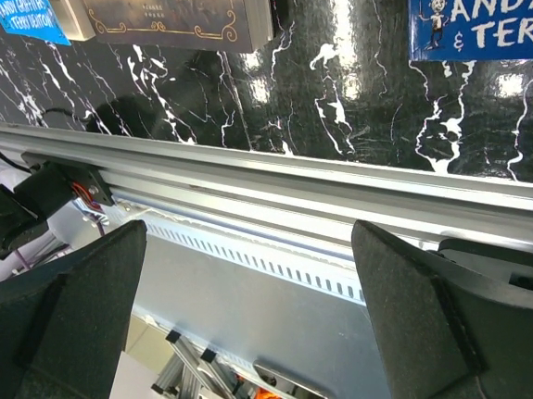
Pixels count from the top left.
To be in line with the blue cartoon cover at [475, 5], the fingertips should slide 8.8cm right.
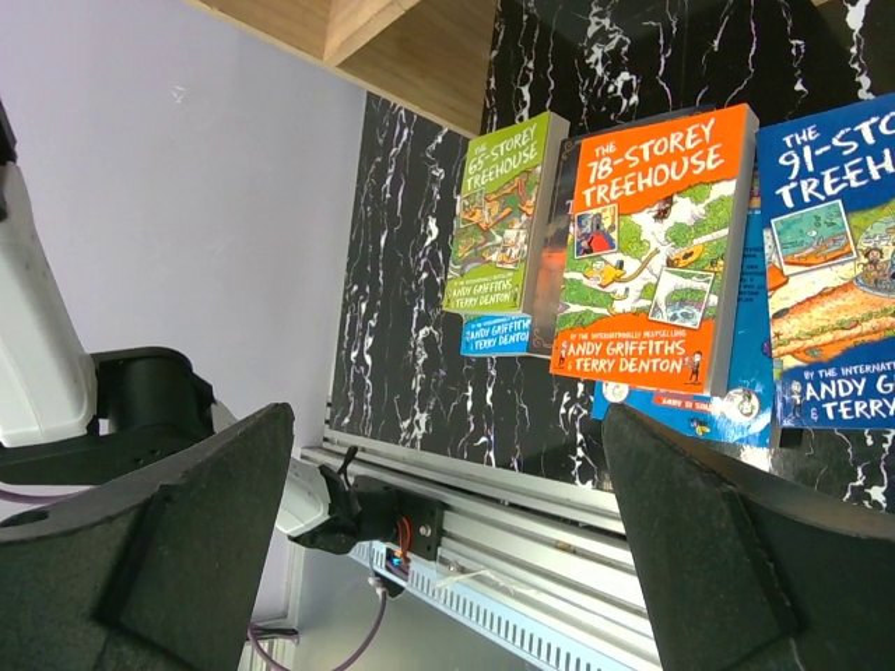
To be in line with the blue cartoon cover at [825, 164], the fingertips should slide 23.3cm right.
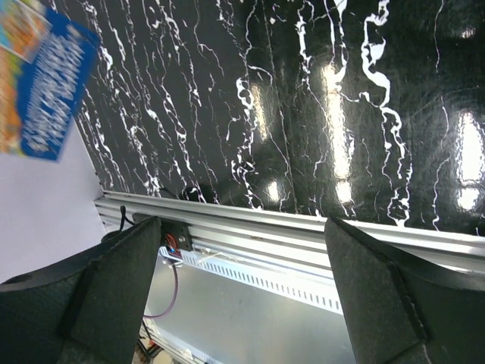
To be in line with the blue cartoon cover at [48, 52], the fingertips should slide 16.4cm left.
